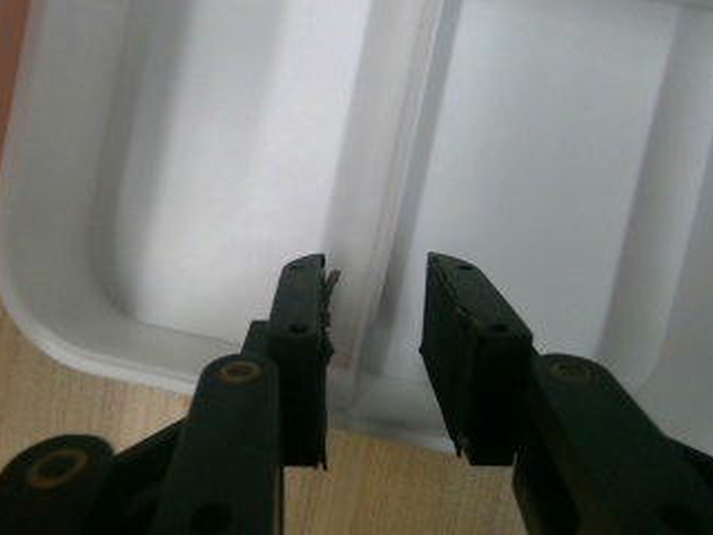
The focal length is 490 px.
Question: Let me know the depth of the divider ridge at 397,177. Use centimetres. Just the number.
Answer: 12.1

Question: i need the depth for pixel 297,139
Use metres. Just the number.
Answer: 0.121

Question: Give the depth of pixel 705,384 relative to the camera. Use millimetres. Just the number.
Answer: 106

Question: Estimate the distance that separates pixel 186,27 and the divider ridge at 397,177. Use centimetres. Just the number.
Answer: 6.5

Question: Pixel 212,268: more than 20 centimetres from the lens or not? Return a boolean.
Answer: False

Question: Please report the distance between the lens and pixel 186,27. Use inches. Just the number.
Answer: 4.7

